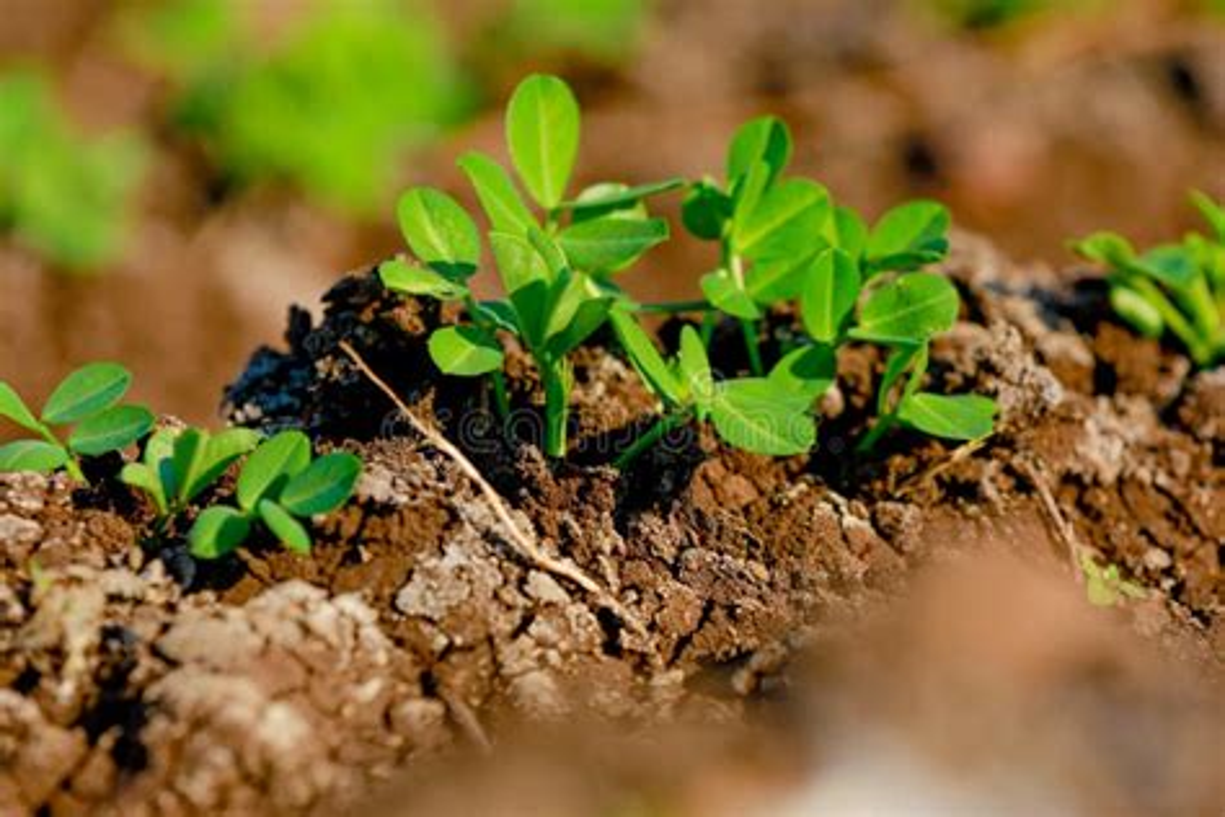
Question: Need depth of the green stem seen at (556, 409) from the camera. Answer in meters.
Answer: About 0.412 m from the camera.

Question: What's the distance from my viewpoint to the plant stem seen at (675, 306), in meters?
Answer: 0.436 m from the camera.

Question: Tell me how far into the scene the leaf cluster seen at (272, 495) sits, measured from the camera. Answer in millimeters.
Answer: It's about 393 mm away.

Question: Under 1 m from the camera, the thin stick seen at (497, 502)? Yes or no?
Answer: Yes.

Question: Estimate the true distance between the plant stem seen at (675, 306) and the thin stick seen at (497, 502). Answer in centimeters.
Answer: That's roughly 5.9 cm.

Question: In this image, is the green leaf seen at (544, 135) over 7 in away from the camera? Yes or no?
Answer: Yes.

